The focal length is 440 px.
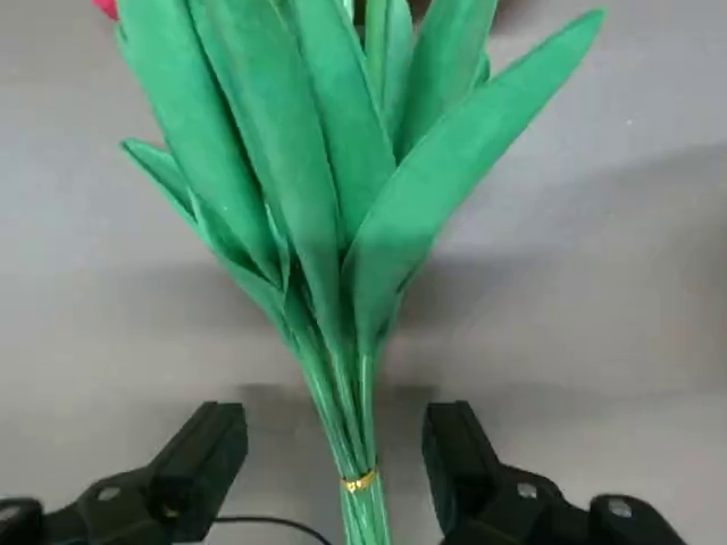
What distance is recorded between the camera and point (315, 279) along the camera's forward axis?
0.13 meters

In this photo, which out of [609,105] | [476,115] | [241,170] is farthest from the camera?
[609,105]

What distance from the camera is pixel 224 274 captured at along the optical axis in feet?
0.60

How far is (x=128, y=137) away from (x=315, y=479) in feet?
0.54

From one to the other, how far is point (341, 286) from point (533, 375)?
0.10 metres

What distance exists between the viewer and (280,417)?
190mm

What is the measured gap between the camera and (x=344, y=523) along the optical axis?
17.8 centimetres

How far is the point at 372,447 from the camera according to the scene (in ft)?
0.54

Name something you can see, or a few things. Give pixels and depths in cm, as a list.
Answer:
- tulip (361, 273): 12.8 cm

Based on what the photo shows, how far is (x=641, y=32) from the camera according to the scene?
0.16 metres

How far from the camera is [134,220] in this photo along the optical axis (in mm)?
182

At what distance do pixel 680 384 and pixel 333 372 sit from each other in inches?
5.69

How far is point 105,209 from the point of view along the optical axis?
182 millimetres

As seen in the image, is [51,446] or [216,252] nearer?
[216,252]

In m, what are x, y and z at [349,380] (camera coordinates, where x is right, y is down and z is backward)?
(-0.006, 0.036, -0.153)

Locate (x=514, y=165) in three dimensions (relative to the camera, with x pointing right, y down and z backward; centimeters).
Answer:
(5.8, -4.4, -17.2)

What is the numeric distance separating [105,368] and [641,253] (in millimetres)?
230

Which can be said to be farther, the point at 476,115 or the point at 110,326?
the point at 110,326
